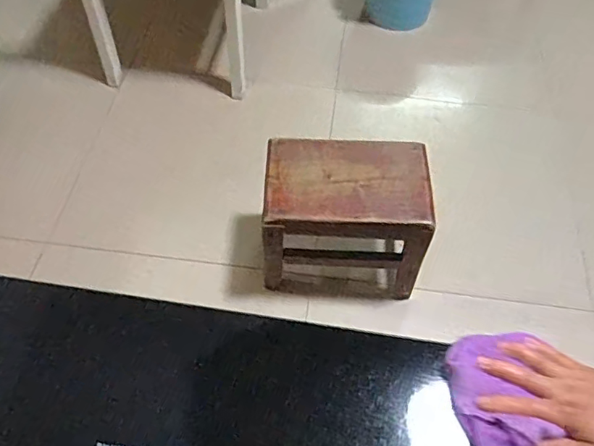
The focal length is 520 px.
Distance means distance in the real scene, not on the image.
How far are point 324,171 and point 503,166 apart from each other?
2.514 feet

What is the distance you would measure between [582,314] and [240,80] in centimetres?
99.2

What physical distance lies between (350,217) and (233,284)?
1.095ft

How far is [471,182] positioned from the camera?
1506 millimetres

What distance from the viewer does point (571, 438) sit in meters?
0.504

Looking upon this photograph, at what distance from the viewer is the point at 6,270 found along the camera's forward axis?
1.080 meters

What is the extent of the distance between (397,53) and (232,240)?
0.950 m

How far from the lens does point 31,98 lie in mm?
1378

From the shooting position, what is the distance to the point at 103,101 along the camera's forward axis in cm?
143.4

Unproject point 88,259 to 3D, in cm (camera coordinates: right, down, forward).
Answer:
(-44.7, 7.8, 111.4)

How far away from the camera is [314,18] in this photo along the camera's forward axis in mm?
1594

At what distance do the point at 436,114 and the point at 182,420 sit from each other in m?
1.160

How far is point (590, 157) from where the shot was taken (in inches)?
55.69

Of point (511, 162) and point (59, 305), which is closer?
point (59, 305)

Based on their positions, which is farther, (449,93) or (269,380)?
(449,93)

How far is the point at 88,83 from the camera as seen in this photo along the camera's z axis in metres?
1.433

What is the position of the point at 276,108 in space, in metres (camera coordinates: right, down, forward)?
(-0.058, -0.320, 1.450)

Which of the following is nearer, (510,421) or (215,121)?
(510,421)

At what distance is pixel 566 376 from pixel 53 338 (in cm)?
56.1

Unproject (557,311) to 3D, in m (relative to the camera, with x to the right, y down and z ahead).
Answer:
(0.549, 0.187, 1.095)

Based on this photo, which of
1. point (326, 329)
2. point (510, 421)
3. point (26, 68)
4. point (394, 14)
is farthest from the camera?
point (394, 14)

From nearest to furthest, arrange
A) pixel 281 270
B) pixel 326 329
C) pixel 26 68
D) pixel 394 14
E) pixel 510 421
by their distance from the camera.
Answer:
1. pixel 510 421
2. pixel 326 329
3. pixel 281 270
4. pixel 26 68
5. pixel 394 14

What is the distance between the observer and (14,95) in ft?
4.467
